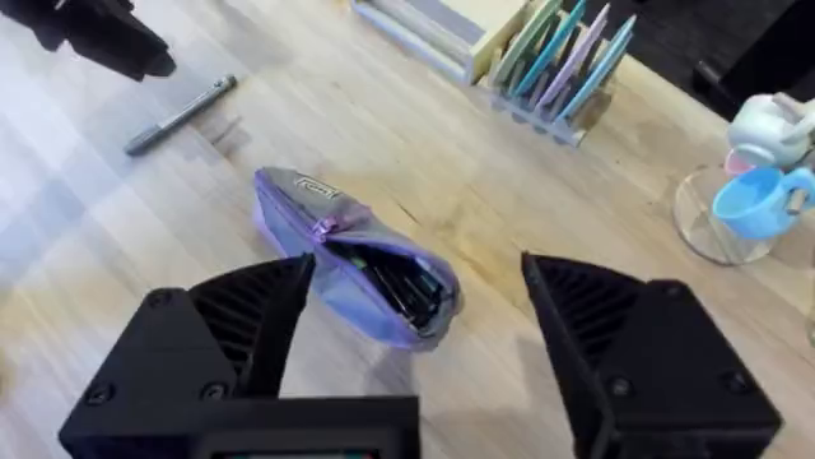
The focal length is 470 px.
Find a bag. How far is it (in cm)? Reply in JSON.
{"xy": [312, 218], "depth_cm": 38.5}
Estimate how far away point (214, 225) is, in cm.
48.1
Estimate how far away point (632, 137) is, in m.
0.505
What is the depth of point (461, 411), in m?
0.417
